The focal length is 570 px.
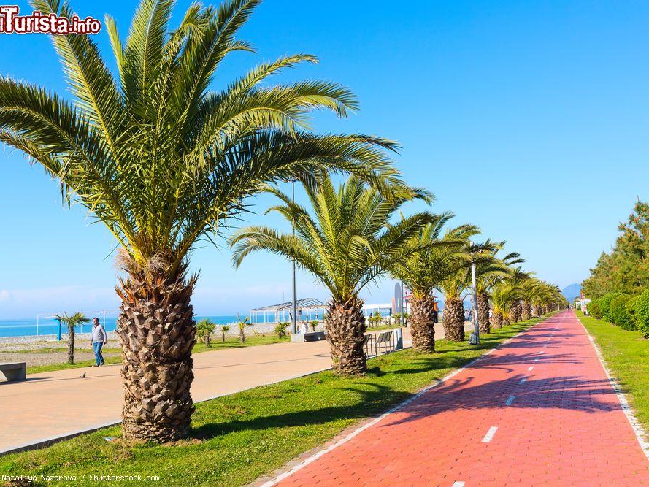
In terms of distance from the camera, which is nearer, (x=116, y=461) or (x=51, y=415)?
(x=116, y=461)

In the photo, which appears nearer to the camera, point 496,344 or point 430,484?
point 430,484

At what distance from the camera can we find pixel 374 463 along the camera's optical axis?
7523 millimetres

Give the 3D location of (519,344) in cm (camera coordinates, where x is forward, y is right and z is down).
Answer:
(3064, 1049, 543)

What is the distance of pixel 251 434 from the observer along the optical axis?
9264 millimetres

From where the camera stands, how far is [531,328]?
52.0 meters

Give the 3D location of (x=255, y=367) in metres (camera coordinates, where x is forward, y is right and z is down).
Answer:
(20.45, -2.51, 4.49)

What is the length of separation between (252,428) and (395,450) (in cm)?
272

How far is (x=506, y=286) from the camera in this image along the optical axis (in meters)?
51.1

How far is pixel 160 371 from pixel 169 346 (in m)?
0.38

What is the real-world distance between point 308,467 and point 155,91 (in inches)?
235

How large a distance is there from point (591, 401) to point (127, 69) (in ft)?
36.4

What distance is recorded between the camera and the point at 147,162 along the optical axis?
8718 millimetres

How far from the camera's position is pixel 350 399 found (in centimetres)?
1273

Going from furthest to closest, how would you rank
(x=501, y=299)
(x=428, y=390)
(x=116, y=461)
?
(x=501, y=299) → (x=428, y=390) → (x=116, y=461)

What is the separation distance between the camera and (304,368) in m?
19.7

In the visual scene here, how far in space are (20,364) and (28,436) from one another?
31.0 ft

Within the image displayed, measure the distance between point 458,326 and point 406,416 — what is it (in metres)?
21.6

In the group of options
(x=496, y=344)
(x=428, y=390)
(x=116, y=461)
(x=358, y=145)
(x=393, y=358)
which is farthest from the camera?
(x=496, y=344)

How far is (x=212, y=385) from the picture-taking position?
15.8 metres

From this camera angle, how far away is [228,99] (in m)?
9.17

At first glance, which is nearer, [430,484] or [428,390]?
[430,484]

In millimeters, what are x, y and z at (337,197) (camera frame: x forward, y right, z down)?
(16023, 371, -1302)
